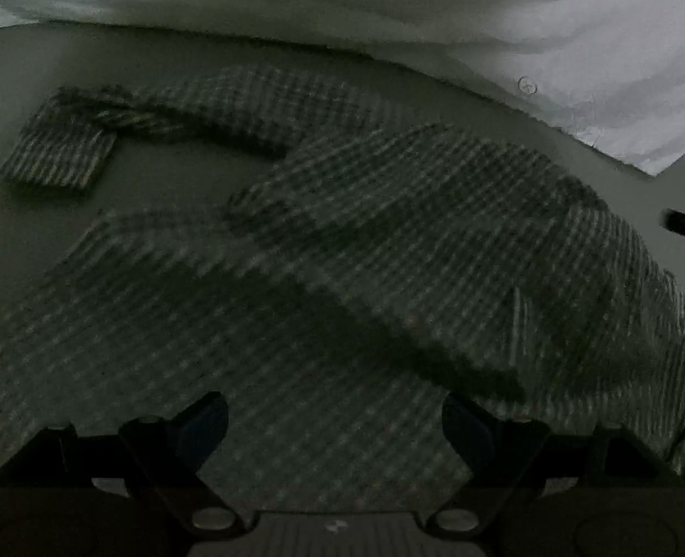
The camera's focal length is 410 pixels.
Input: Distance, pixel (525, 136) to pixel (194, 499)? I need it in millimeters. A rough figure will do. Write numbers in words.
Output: Five hundred forty-eight millimetres.
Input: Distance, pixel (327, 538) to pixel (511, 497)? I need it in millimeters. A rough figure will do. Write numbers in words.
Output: Thirty-four millimetres.
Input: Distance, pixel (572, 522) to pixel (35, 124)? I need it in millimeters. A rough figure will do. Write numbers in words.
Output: Four hundred forty millimetres.
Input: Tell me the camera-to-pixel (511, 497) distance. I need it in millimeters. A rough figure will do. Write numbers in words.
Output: Sixty-four millimetres.
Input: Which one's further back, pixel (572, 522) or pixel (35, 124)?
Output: Pixel (35, 124).
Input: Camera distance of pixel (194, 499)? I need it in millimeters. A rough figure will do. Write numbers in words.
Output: Sixty-three millimetres.
